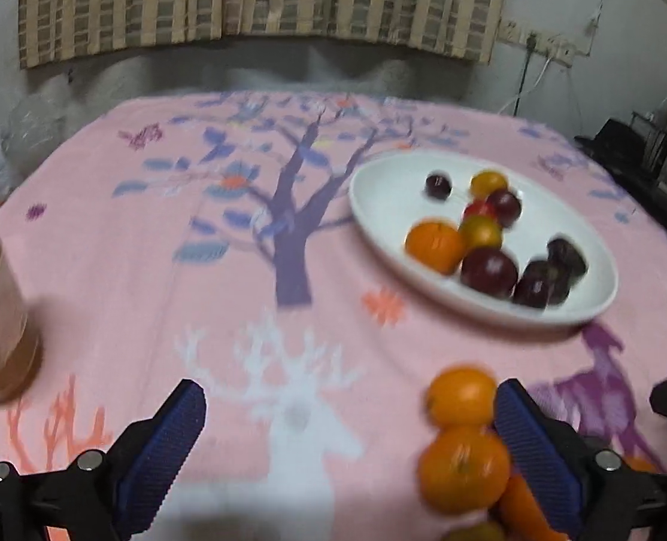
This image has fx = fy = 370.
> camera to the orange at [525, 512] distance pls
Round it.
Roughly 12 cm.
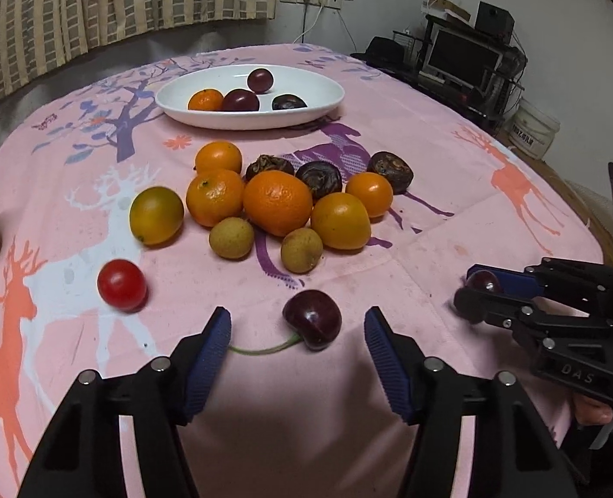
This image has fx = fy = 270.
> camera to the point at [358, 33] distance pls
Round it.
Roughly 109 cm.
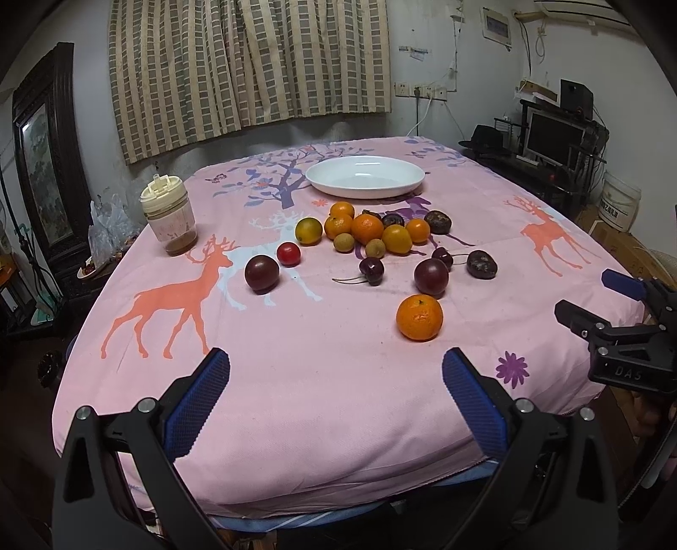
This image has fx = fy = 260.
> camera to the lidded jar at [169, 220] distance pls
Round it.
Roughly 34 cm.
